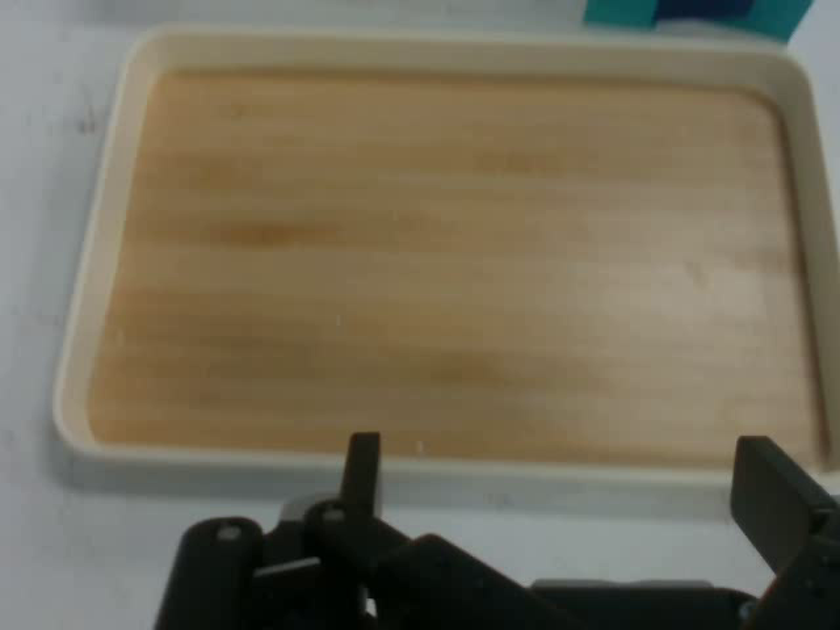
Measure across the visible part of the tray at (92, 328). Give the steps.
Physical span ≈ 19.4 cm
Edges: (445, 482), (452, 37)
Span in the image = sqrt((452 - 445)^2 + (482 - 37)^2) = 445 px
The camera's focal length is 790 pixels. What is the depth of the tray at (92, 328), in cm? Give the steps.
Distance = focal length * physical span / span in the image = 790 * 19.4 / 445 = 34.4 cm
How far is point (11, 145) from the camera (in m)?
0.358
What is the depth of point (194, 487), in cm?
30.3
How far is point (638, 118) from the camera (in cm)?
35.9
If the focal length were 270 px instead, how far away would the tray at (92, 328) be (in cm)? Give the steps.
Distance = focal length * physical span / span in the image = 270 * 19.4 / 445 = 11.8 cm
